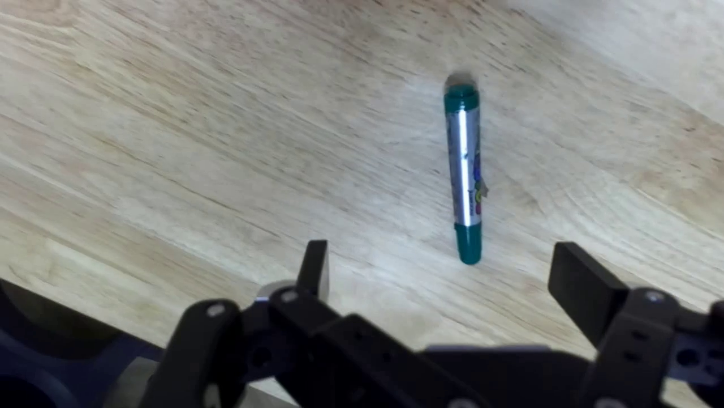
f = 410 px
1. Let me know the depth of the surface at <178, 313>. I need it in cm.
35.8 cm
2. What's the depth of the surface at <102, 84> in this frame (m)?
0.273 m
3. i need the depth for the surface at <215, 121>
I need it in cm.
27.3 cm
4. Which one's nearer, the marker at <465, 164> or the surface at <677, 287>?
the marker at <465, 164>
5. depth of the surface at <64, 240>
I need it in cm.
33.8 cm
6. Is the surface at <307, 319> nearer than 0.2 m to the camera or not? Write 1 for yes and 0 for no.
1
